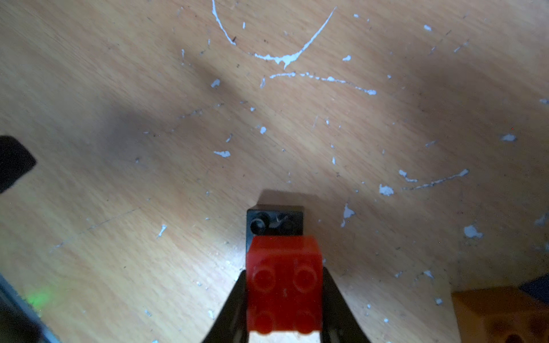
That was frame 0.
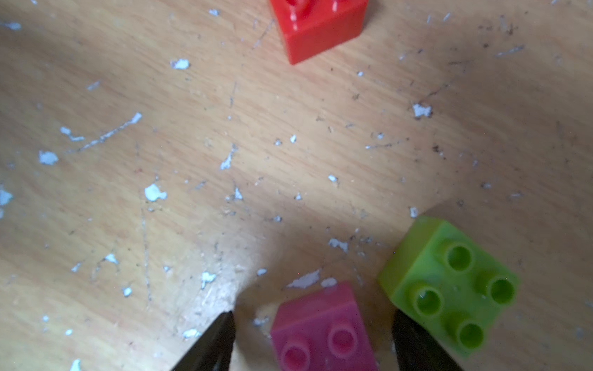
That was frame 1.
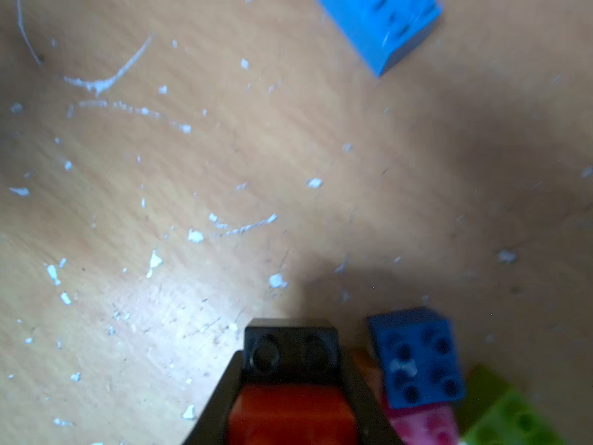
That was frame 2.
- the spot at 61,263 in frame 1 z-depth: 10.7 centimeters
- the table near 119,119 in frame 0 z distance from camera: 14.3 centimeters
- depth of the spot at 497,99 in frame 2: 13.8 centimeters
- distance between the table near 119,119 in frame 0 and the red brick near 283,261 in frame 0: 15.4 centimeters
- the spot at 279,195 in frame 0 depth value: 12.4 centimeters
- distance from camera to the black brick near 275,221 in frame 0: 10.4 centimeters
